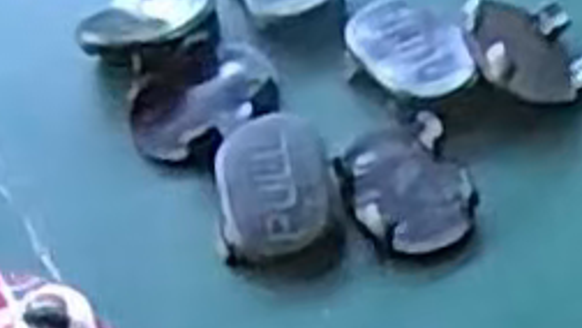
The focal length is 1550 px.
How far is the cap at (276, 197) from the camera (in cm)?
40.3
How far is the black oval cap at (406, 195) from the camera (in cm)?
40.3
